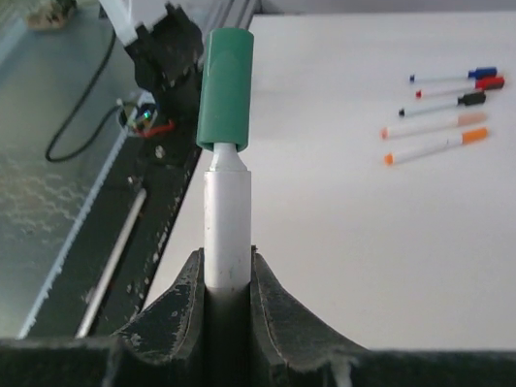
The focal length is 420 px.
object width the green cap ... 1.2 cm.
true length of the green cap ... 2.8 cm.
nearer item, the white pen vs the table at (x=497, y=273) ... The white pen.
